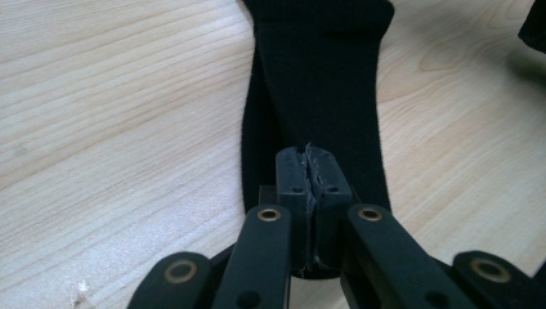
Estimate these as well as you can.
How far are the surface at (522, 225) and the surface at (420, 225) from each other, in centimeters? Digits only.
6.4
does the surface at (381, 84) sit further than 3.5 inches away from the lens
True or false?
true
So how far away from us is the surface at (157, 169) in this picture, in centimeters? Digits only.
14.5
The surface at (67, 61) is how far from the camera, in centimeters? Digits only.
16.5
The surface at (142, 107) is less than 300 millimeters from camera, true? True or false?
true
